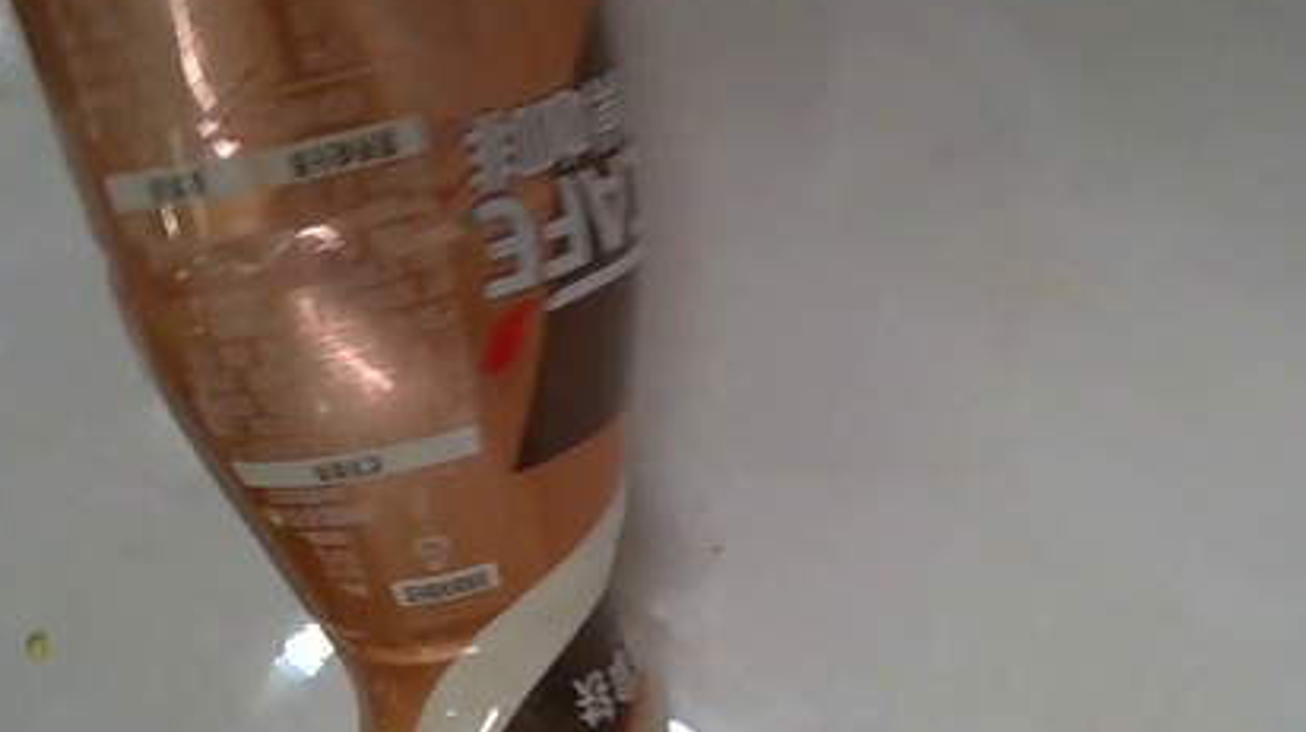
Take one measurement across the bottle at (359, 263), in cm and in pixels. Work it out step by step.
Actual span ≈ 5.4 cm
Endpoints: (123, 304), (638, 216)
Span in pixels = sqrt((638 - 123)^2 + (304 - 216)^2) = 522 px
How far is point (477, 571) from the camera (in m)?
0.135
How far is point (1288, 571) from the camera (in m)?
0.167
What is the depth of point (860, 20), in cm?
15.7
